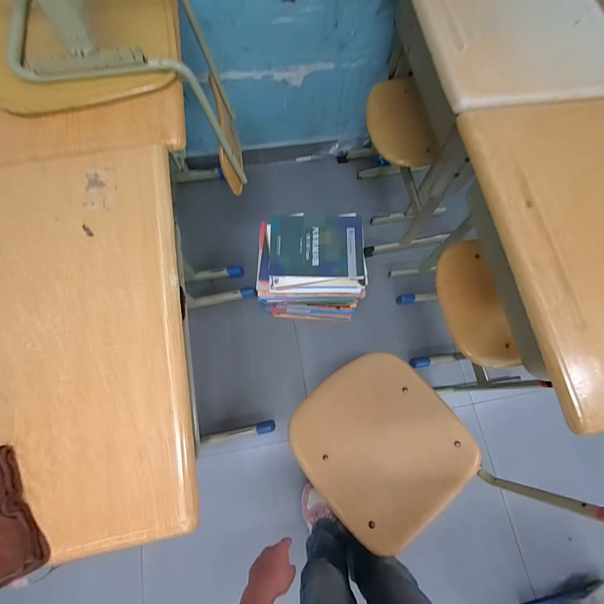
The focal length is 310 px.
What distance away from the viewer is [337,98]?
1.190 meters

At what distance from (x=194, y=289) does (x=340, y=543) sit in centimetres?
95.9

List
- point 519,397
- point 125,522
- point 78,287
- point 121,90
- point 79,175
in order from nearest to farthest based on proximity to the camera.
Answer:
1. point 125,522
2. point 78,287
3. point 79,175
4. point 121,90
5. point 519,397

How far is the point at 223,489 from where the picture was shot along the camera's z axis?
1.051 meters

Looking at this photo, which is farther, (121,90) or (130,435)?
(121,90)

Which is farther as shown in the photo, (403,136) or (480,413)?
(480,413)

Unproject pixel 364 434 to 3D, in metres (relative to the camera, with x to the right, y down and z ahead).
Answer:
(0.144, 0.306, 0.721)

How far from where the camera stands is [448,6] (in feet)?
2.184

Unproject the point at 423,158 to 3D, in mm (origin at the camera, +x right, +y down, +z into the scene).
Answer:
(390, -462, 1004)

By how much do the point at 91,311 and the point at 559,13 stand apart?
1.095 meters

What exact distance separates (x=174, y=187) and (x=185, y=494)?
1.100m

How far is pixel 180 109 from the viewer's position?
0.591 meters

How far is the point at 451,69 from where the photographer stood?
618 millimetres

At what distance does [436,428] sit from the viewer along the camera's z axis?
0.697 meters

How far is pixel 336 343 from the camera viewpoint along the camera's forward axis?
122.2cm

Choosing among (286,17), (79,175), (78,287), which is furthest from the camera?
(286,17)

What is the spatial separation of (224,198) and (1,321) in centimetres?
91.1

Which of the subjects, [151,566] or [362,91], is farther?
[362,91]

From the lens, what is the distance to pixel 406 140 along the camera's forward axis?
39.60 inches

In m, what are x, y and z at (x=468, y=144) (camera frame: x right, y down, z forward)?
(0.309, -0.293, 0.580)

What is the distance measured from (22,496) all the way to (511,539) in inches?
53.06

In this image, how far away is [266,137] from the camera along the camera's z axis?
4.272 feet

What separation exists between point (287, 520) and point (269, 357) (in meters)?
0.539
